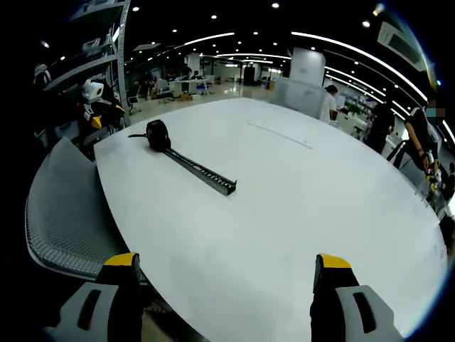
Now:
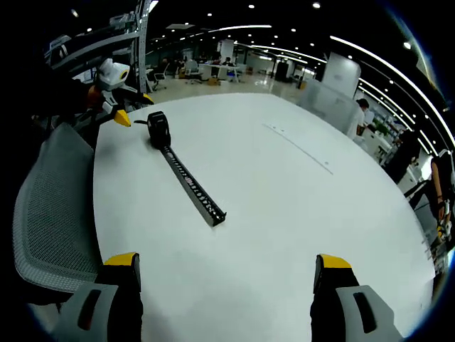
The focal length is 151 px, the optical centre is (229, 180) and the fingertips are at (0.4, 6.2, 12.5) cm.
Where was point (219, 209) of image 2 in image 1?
[229, 180]
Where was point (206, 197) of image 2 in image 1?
[216, 175]
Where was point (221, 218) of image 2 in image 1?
[232, 187]
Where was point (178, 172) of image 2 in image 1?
[186, 164]
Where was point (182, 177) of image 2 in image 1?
[190, 167]
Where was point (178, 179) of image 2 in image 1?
[187, 169]
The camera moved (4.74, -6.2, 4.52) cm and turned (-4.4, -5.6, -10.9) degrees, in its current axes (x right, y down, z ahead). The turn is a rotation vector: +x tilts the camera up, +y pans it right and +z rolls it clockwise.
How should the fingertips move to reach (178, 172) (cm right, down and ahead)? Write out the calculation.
In image 1: (186, 164)
Lens distortion: small
With the camera's turn undone = (186, 164) rotated by (4.4, 5.6, 10.9) degrees = (206, 146)
Parallax in x = 206 - 178 = 28 px
Pixels from centre = 206 - 229 = -23 px
Depth = (focal length × move right - pixels from centre × move ahead) / parallax = (151 × 4.74 - (-23) × 4.52) / 28 = (715.74 - (-103.96)) / 28 = 819.7 / 28 = 29.3 cm
Right of the camera ≈ -10.3 cm
Down from the camera ≈ -1.8 cm
From the fingertips = (right, down, depth) - fingertips = (-10.3, -1.8, 29.3) - (0.4, 6.2, 12.5) = (-10.7, -8.0, 16.8) cm
Between the fingers? no
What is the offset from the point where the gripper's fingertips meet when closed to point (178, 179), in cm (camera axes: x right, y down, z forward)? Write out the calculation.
In image 1: (187, 169)
Lens distortion: small
With the camera's turn undone = (187, 169) rotated by (4.4, 5.6, 10.9) degrees = (206, 151)
Parallax in x = 206 - 178 = 28 px
Pixels from centre = 206 - 229 = -23 px
Depth = (focal length × move right - pixels from centre × move ahead) / parallax = (151 × 4.74 - (-23) × 4.52) / 28 = (715.74 - (-103.96)) / 28 = 819.7 / 28 = 29.3 cm
Right of the camera ≈ -10.3 cm
Down from the camera ≈ -0.3 cm
From the fingertips = (right, down, depth) - fingertips = (-10.3, -0.3, 29.3) - (0.4, 6.2, 12.5) = (-10.7, -6.5, 16.8) cm
Between the fingers? no
